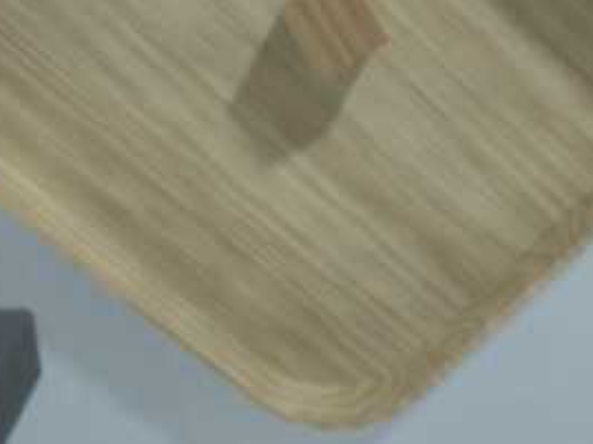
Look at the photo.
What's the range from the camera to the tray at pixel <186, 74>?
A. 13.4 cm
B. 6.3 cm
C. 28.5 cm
C
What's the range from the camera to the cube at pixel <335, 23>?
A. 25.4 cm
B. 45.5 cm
A
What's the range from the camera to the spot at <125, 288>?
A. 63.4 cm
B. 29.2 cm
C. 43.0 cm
B
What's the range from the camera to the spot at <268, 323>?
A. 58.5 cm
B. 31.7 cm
B
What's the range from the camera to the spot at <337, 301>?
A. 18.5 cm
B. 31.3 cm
B
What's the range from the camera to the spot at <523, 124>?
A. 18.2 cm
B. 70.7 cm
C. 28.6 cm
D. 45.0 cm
C
